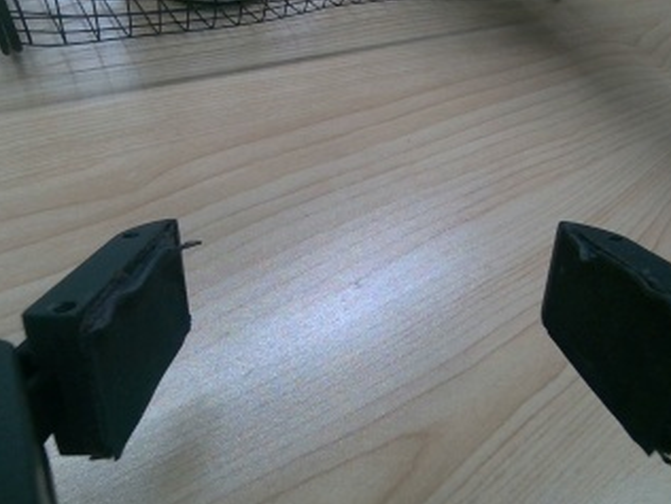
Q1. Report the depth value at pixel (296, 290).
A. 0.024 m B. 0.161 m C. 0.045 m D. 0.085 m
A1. B.

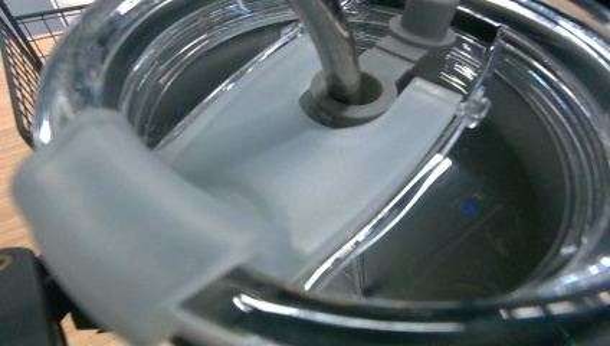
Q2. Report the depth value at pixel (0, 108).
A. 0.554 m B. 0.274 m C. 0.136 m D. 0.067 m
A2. B.

